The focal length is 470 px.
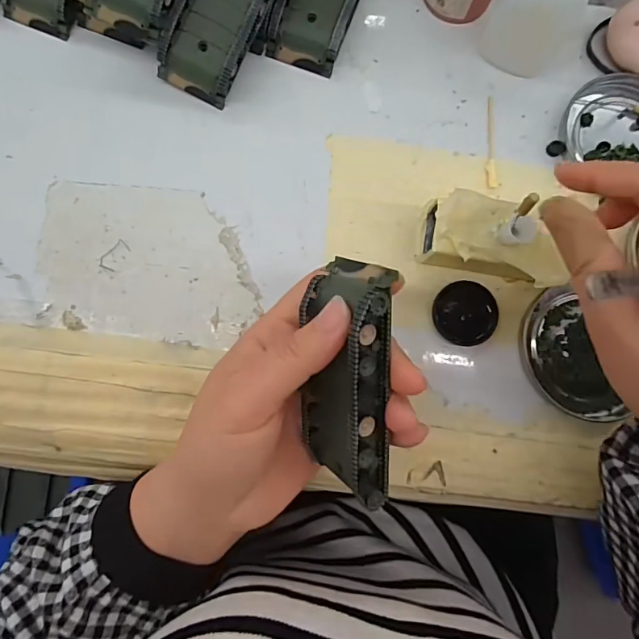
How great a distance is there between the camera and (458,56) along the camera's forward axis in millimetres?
276

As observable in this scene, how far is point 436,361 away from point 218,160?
0.17 metres

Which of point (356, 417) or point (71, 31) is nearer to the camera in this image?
point (356, 417)

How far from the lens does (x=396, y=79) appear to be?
0.28 m

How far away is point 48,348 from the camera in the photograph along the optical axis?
10.21 inches

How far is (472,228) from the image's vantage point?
236mm

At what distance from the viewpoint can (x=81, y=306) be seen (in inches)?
10.41

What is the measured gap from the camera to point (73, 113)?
0.27 meters

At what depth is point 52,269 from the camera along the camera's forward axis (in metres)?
0.27

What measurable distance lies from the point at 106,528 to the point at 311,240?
18.1 cm

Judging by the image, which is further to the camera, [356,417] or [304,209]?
[304,209]

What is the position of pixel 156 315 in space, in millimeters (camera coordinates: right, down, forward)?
(-92, -3, 264)

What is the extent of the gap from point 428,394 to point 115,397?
0.555 ft

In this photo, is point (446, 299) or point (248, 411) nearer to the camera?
point (248, 411)

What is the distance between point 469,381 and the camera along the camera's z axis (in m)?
0.27

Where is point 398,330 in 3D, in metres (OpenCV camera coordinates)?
(0.045, 0.005, 0.266)

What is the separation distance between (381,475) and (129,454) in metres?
0.14

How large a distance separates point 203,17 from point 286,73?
56 mm

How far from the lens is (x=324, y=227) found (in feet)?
0.88

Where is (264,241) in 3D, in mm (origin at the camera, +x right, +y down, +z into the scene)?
(-32, -46, 268)

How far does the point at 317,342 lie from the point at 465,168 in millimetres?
163
